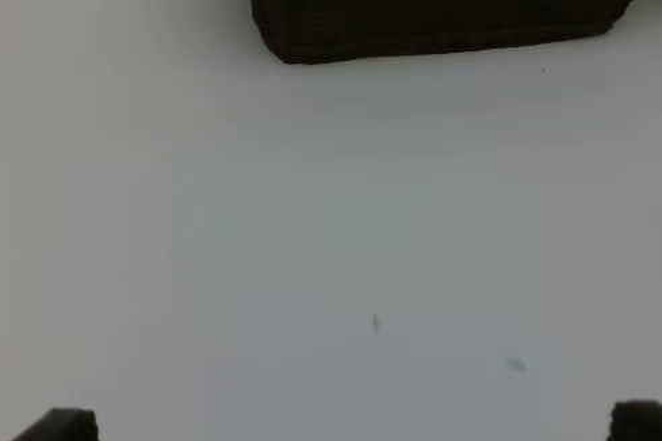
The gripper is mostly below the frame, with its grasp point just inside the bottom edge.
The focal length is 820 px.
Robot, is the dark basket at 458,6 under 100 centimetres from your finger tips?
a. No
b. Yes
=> b. Yes
